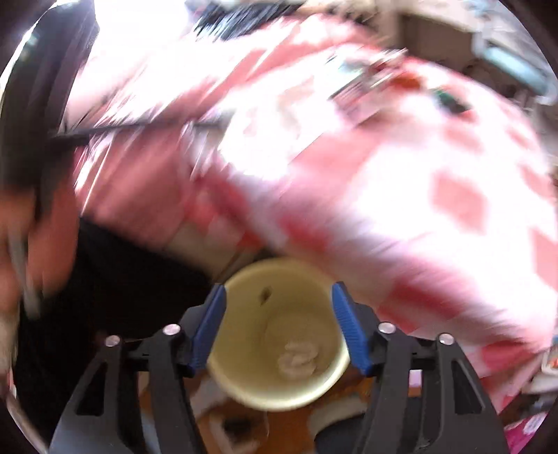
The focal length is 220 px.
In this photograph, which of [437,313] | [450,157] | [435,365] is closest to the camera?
[435,365]

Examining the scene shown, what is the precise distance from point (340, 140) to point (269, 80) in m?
0.205

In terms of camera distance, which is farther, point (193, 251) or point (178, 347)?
point (193, 251)

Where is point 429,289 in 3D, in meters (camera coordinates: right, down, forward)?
(0.079, 0.029, 0.090)

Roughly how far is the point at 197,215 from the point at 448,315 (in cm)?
31.8

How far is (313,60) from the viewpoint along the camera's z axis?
300 mm

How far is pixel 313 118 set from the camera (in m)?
0.187

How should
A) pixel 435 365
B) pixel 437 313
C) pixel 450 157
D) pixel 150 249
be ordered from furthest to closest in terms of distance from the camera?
pixel 150 249, pixel 450 157, pixel 437 313, pixel 435 365

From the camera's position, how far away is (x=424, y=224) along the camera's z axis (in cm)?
10.6

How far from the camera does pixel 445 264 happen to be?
90 millimetres

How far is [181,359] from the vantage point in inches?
2.39

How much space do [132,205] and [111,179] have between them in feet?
0.168

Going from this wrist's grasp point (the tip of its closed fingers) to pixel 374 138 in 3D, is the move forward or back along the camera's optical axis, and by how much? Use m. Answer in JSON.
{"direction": "forward", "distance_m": 0.026}

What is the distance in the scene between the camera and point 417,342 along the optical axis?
0.064 m

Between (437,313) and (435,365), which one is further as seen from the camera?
(437,313)

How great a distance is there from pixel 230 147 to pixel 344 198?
11.9 cm

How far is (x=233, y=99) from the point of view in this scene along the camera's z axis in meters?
0.256

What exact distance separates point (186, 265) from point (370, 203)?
349 millimetres

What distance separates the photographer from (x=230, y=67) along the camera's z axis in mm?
288

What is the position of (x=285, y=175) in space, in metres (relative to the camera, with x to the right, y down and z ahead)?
(0.005, -0.043, 0.150)

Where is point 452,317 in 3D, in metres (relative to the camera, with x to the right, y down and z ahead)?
(0.095, 0.045, 0.082)

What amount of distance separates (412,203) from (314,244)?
0.070 metres

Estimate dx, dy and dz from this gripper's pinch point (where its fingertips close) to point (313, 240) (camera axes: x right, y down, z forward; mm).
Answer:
(21, -33, 6)

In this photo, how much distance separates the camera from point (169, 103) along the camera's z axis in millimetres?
256

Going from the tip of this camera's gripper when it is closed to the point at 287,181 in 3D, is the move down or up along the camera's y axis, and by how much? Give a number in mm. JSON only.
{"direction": "up", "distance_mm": 74}

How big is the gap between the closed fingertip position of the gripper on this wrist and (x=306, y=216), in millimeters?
51

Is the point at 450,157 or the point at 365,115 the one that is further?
the point at 365,115
